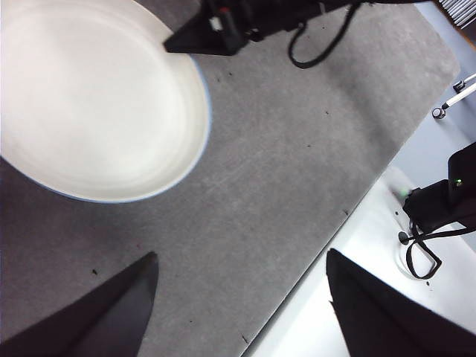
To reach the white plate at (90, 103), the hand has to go left.
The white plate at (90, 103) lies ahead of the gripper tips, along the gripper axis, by 19.3 centimetres.
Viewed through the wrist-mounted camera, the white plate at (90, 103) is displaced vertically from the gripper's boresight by 2.9 centimetres up.
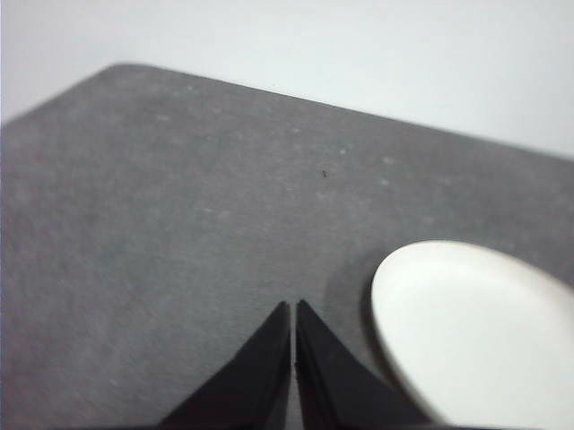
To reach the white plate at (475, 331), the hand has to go right.
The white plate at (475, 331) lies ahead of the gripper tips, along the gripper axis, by 15.1 centimetres.
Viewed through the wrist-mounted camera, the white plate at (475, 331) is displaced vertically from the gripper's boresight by 11.8 centimetres down.
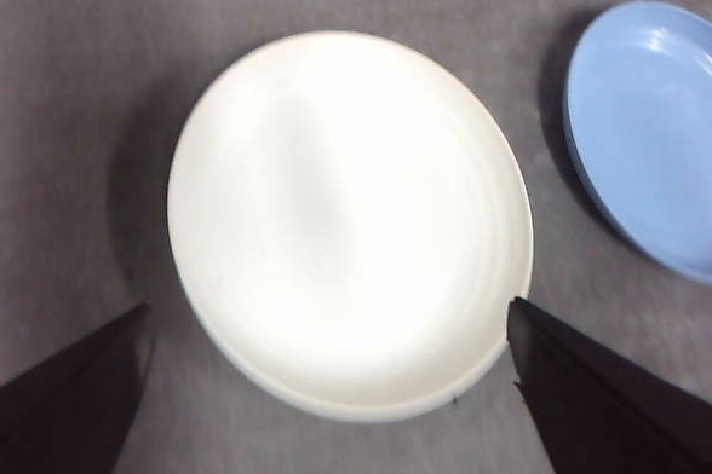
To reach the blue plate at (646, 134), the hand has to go right.
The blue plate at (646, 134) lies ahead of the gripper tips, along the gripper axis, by 27.7 centimetres.
